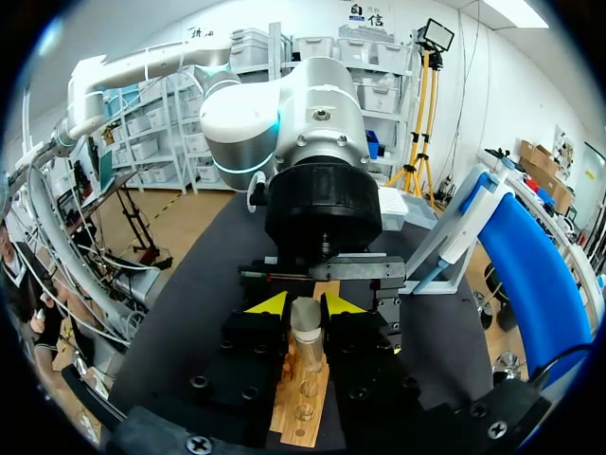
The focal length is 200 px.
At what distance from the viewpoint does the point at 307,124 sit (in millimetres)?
161

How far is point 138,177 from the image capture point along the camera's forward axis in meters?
2.351

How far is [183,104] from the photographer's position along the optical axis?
1763 mm

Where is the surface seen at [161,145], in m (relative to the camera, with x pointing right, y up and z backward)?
(-2.332, 1.216, -2.403)

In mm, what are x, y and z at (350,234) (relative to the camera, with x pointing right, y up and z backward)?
(24, -7, -107)

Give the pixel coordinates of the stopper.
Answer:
(305, 315)

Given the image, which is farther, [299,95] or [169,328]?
[169,328]

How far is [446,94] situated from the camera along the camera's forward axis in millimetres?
1483

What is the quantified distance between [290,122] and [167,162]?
123.85 inches

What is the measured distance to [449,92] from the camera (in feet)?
4.783

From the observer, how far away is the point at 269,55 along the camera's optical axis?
124.4 centimetres

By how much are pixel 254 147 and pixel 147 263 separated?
5.468 ft

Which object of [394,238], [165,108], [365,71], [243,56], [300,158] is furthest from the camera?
[165,108]

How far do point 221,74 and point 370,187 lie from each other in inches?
18.69

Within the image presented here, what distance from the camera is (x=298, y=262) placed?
0.159 m

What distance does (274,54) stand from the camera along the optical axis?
1.234m

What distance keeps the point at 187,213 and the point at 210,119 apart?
6.911ft

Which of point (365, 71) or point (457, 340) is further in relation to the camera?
point (365, 71)
